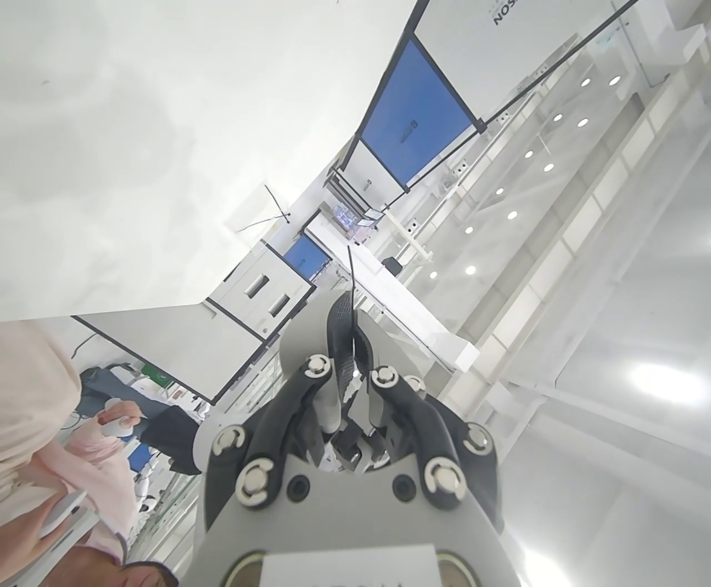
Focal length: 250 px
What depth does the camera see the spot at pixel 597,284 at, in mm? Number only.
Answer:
2697
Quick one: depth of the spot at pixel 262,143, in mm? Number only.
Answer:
323
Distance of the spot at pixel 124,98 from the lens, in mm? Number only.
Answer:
137
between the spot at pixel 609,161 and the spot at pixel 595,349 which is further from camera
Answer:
spot at pixel 609,161
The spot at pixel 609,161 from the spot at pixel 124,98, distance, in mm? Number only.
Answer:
4770
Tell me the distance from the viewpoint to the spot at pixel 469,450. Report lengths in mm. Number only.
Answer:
67
